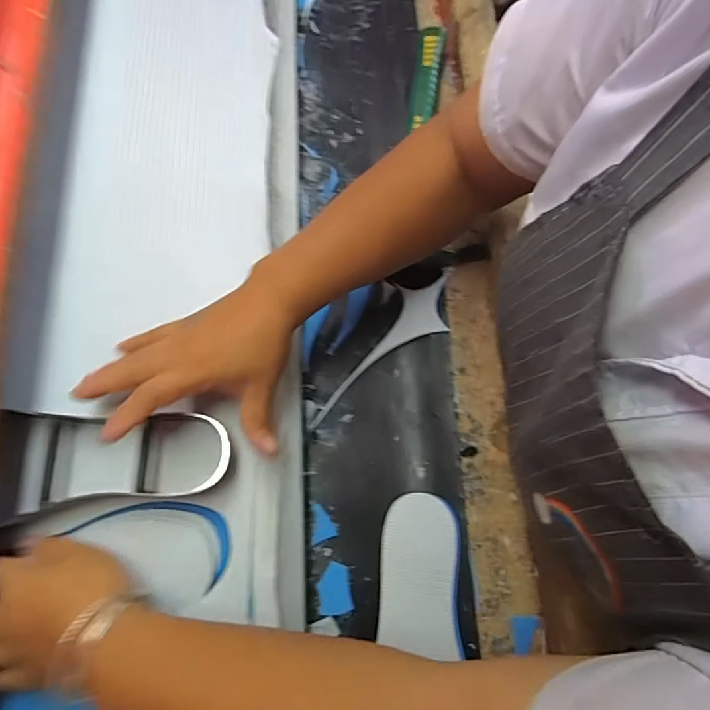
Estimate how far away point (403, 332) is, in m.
0.46
